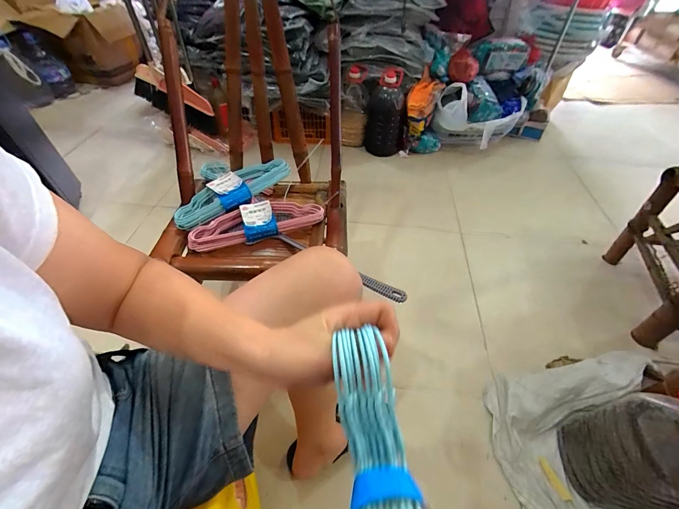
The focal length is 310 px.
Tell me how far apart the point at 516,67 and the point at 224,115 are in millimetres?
1447

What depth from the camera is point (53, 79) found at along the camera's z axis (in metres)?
1.816

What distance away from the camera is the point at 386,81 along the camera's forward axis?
1.344m

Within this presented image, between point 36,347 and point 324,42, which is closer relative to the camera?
point 36,347

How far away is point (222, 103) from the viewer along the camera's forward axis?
1425 mm

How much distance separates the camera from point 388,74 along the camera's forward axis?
1.346 meters

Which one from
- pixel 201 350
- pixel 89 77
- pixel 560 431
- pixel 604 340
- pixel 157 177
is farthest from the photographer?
pixel 89 77

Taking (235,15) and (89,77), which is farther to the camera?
(89,77)

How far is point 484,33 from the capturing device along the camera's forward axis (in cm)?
146.4

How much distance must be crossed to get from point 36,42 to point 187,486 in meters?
2.581

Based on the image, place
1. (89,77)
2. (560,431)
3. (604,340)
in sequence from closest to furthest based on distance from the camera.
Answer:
(560,431), (604,340), (89,77)

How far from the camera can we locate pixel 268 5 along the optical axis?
64.5 cm

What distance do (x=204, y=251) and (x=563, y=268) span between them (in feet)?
3.741

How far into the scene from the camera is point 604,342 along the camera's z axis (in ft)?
2.825

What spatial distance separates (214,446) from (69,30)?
2.473 meters

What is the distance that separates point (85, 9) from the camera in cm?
174.0

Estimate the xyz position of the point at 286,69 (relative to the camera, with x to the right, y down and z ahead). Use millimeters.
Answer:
(-120, -415, 685)

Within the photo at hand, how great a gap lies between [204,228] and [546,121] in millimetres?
1875

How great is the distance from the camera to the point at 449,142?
1.561m

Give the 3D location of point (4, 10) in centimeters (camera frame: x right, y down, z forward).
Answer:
(-182.8, -133.3, 166.7)

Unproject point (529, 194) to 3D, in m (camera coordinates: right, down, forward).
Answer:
(0.849, -0.268, 1.364)

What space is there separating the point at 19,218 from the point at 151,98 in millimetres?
1573
